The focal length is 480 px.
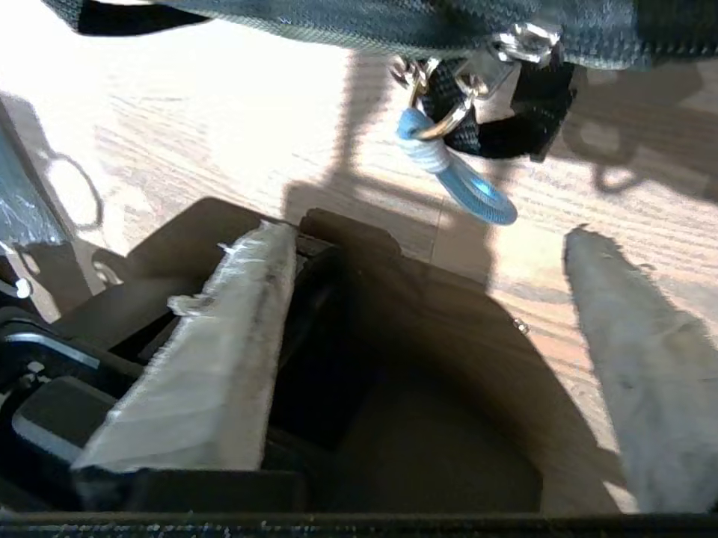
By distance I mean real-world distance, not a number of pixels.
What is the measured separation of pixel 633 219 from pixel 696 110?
69 millimetres

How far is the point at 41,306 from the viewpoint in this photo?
29.56 inches

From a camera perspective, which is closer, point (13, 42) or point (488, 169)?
point (488, 169)

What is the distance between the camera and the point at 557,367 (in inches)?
14.75

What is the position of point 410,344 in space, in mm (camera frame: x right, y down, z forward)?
(46, 68, 429)

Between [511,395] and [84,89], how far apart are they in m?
0.448

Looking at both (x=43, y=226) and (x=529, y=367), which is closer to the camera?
(x=529, y=367)

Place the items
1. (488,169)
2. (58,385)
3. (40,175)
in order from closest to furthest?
(58,385) < (488,169) < (40,175)

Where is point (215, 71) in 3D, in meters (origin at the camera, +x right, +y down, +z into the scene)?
(-0.101, -0.140, 0.348)

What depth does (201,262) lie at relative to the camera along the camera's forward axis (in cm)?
49.3

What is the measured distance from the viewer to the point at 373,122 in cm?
31.5

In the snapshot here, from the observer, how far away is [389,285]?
1.299 ft

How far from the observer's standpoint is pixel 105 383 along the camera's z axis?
0.274 metres

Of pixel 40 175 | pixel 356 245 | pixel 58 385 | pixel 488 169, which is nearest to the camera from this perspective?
pixel 58 385

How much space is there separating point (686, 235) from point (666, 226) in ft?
0.042

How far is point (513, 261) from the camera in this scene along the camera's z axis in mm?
331

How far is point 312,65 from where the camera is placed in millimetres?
312

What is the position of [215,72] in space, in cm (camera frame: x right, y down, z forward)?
(-10.2, -13.9, 34.9)

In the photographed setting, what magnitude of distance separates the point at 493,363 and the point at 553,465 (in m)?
0.140

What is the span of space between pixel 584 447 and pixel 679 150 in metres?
0.283

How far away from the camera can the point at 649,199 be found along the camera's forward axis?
0.266m

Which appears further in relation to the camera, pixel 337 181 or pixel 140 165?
pixel 140 165

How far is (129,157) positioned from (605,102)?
0.390 meters
